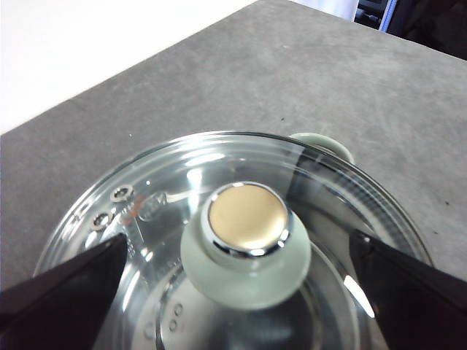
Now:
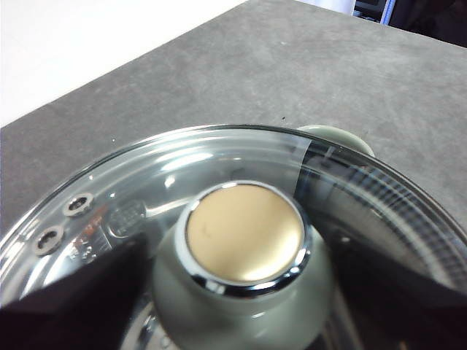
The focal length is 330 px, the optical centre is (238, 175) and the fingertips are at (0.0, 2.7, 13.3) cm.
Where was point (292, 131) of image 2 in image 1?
[288, 139]
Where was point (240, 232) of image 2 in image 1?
[245, 217]
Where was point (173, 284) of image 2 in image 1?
[197, 249]
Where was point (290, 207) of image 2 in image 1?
[279, 202]
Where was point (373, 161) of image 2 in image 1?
[353, 168]
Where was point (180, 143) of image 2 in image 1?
[197, 145]
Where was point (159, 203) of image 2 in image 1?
[181, 191]
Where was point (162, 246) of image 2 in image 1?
[190, 224]
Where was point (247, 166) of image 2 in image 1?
[251, 165]
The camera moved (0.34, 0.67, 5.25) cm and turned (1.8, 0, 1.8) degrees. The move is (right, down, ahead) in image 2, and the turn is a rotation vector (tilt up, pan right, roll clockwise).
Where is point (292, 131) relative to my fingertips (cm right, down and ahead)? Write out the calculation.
Same point in image 1: (288, 139)
Lens distortion: small
Without the rotation = (288, 139) rotated by (-1.8, 0, -1.8) degrees = (287, 148)
Disparity in y = 148 − 131 = 17 px
Pixels from centre = 148 − 175 = -27 px
Depth = (focal length × move down − pixels from centre × move ahead) / disparity = (330 × 0.67 − (-27) × 5.25) / 17 = (221.1 − (-141.75)) / 17 = 362.85 / 17 = 21.3 cm
Right of the camera = (x − centre x) × depth / focal length = (292 − 238) × 21.3 / 330 = 3.5 cm
Down from the camera = (y − centre y) × depth / focal length = (131 − 175) × 21.3 / 330 = -2.8 cm
Offset = (right, down, depth) − fingertips = (3.5, -2.8, 21.3) − (0.0, 2.7, 13.3) = (3.5, -5.5, 8.0) cm
Would the fingertips close on that exact spot? no
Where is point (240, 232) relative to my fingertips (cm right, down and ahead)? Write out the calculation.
Same point in image 1: (245, 217)
Lens distortion: small
Without the rotation = (245, 217) rotated by (-1.8, 0, -1.8) degrees = (247, 227)
Disparity in x = 247 − 240 = 7 px, too small to triangulate
Depth ≈ 11.1 cm
Right of the camera = (x − centre x) × depth / focal length = (240 − 238) × 11.1 / 330 = 0.1 cm
Down from the camera = (y − centre y) × depth / focal length = (232 − 175) × 11.1 / 330 = 1.9 cm
Offset = (right, down, depth) − fingertips = (0.1, 1.9, 11.1) − (0.0, 2.7, 13.3) = (0.1, -0.8, -2.2) cm
Would the fingertips close on that exact spot? maybe
